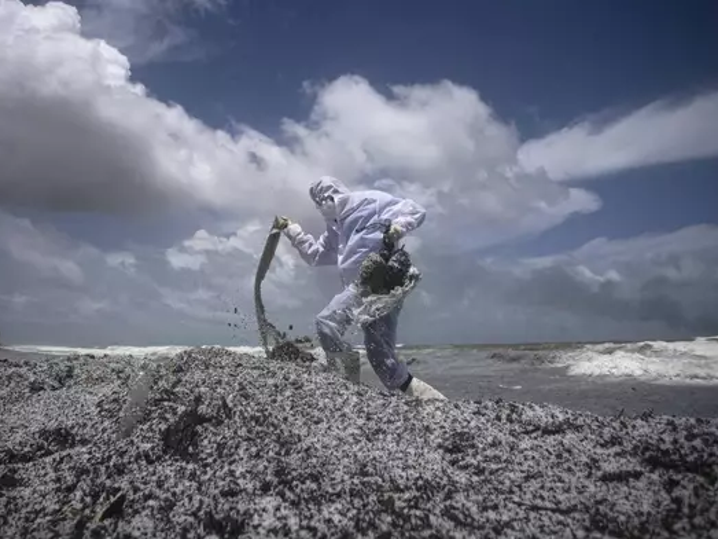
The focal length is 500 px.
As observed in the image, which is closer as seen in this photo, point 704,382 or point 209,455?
point 209,455

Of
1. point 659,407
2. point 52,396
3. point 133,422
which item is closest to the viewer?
point 133,422

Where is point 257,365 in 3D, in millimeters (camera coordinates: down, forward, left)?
(642, 3390, 683)

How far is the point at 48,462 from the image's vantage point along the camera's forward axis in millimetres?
2625

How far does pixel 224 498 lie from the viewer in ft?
6.54

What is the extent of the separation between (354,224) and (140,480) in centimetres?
314

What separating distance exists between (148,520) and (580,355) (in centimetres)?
1395

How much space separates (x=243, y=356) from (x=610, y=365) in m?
9.94

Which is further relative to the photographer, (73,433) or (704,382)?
(704,382)

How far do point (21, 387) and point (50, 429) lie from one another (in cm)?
256

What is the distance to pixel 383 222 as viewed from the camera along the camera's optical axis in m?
4.68

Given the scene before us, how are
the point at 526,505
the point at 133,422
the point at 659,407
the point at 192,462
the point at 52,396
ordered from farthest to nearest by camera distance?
the point at 659,407 > the point at 52,396 > the point at 133,422 > the point at 192,462 > the point at 526,505

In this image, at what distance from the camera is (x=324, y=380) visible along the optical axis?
3.03 m

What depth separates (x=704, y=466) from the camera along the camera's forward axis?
1828 millimetres

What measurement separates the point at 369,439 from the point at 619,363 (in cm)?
1071

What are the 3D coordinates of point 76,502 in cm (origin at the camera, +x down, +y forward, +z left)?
(101, 218, 122)

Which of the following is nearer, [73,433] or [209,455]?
[209,455]

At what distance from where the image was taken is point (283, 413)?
2510mm

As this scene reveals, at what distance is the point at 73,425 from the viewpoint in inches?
120

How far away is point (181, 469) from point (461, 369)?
1186 centimetres

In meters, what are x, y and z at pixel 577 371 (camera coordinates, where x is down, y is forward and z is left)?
(2.20, 10.81, -4.69)

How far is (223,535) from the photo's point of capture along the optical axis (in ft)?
6.04

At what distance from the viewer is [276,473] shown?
2.09m
